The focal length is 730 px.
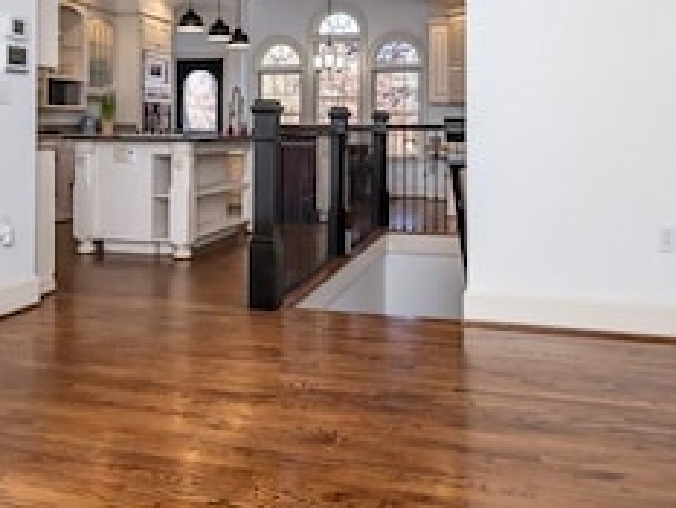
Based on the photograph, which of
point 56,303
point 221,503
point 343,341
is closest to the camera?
point 221,503

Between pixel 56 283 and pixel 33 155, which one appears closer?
pixel 33 155

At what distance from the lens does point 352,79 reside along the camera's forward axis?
35.2 ft

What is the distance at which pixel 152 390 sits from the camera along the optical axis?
2.90m

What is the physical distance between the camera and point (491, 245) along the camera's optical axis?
383 centimetres

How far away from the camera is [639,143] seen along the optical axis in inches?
140

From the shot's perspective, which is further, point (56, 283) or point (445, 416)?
point (56, 283)

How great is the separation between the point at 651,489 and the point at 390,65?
354 inches

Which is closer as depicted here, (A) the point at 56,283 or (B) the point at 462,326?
(B) the point at 462,326

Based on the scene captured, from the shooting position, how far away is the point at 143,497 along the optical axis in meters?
2.10

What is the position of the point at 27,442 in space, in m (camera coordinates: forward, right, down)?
(2.44, -1.00, 0.57)

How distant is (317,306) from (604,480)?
268cm

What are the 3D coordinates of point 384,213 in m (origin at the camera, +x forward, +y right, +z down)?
(7.27, 0.43, -0.46)

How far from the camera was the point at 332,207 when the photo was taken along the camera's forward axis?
5475 mm

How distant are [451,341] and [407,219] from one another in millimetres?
4285

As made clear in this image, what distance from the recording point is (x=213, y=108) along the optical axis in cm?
1099

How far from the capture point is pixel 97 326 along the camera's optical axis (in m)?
3.79

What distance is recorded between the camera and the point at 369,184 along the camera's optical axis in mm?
7177

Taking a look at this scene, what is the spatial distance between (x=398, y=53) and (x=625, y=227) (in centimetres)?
742

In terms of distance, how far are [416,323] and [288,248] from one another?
1432 mm

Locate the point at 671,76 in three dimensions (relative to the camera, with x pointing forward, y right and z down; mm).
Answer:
(3454, 1564, -860)

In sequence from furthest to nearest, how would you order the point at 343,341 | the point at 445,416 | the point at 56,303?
the point at 56,303 → the point at 343,341 → the point at 445,416

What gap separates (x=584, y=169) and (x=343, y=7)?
25.3 ft
